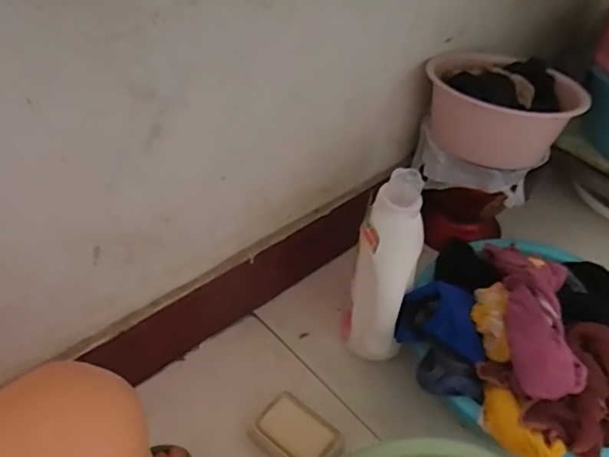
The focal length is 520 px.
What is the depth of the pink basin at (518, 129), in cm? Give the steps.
Edge pixels: (427, 62), (588, 110)
Actual span ≈ 28.7 cm
Span in the image = sqrt((588 - 427)^2 + (110 - 62)^2) = 168 px
Distance from the camera = focal length * actual span / span in the image = 520 * 28.7 / 168 = 88.8 cm
